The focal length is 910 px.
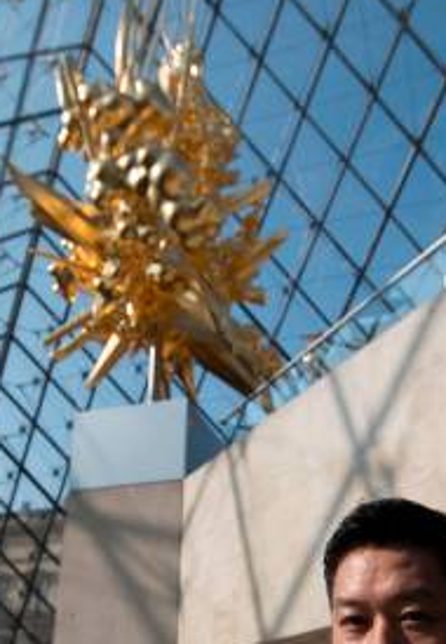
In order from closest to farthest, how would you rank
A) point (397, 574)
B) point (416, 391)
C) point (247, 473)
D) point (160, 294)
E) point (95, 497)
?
1. point (397, 574)
2. point (416, 391)
3. point (247, 473)
4. point (95, 497)
5. point (160, 294)

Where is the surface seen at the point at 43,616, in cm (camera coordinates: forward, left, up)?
(2797, 571, -935)

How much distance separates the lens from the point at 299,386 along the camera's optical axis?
6.13 meters

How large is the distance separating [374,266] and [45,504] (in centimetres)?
1359

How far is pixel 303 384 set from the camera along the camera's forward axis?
19.9 ft

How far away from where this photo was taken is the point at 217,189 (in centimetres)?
930

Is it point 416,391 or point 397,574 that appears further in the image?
point 416,391

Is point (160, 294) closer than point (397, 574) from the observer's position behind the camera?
No

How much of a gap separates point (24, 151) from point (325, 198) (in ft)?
26.9

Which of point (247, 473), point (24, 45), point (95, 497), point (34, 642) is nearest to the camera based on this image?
point (247, 473)

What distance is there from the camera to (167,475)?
6974 mm

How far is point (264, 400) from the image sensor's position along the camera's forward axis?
259 inches

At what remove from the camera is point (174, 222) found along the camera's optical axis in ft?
27.4

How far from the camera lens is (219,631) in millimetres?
5781

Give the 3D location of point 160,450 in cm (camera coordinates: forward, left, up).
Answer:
(711, 49, -101)

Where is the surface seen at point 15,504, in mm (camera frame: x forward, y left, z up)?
(29605, 6899, -6038)

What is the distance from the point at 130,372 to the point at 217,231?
14.6 meters

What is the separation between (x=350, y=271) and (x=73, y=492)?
664 inches

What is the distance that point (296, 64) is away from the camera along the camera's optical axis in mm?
23979

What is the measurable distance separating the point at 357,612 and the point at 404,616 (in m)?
0.07

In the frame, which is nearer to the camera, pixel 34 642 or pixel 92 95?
pixel 92 95

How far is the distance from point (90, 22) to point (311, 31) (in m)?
5.98

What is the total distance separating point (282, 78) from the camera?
24205mm
